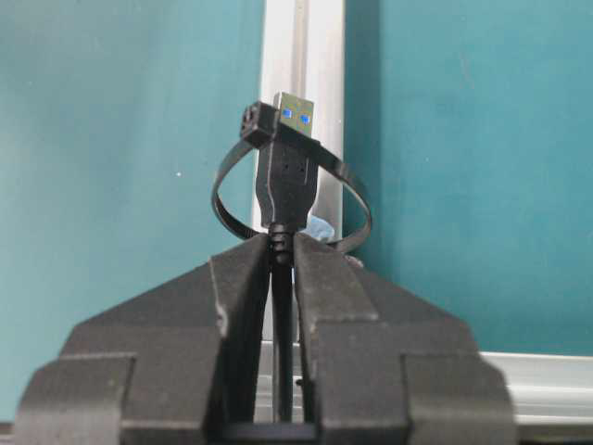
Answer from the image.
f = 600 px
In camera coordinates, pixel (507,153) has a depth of 9.6 in.
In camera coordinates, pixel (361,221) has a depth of 8.9 in.
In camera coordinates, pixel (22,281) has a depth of 8.2 in.
